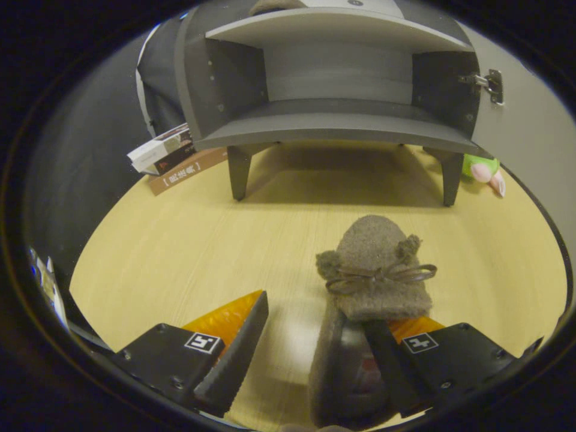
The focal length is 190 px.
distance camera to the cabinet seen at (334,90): 33.9cm
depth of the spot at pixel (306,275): 18.9cm
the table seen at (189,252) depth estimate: 23.6cm
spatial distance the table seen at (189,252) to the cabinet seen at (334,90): 46.0cm
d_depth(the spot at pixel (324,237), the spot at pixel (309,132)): 3.0cm
